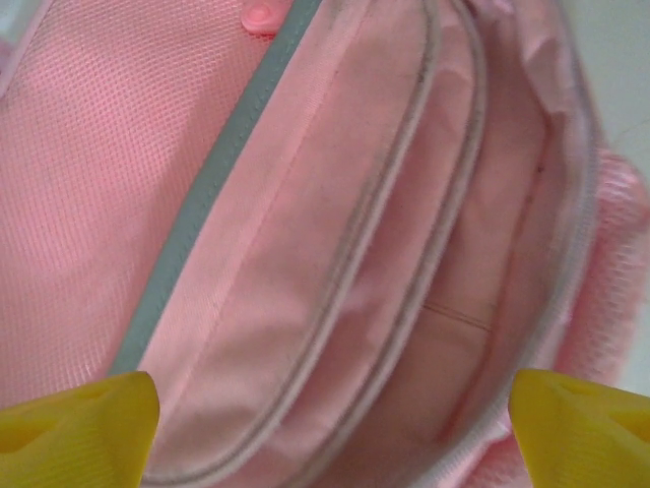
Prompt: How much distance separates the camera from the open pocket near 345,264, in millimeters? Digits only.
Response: 126

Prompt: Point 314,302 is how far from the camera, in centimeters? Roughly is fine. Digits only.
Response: 13

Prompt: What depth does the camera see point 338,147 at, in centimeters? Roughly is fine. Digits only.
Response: 13

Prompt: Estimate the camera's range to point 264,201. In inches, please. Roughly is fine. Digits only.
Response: 5

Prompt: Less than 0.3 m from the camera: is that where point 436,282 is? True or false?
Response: True

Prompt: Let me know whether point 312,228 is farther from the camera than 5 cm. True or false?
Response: True

